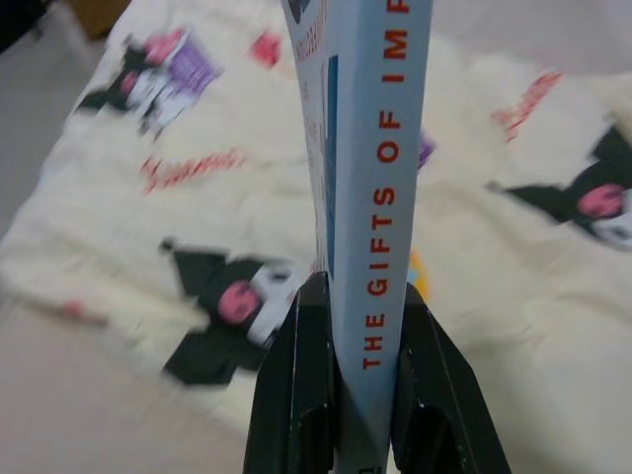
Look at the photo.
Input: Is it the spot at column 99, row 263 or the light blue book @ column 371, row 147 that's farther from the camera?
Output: The spot at column 99, row 263
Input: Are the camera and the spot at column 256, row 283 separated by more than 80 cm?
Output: No
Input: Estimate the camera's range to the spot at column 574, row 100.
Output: 52.6 cm
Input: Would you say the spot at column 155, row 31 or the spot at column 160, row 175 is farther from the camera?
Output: The spot at column 155, row 31
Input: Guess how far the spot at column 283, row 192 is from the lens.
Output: 48.1 cm
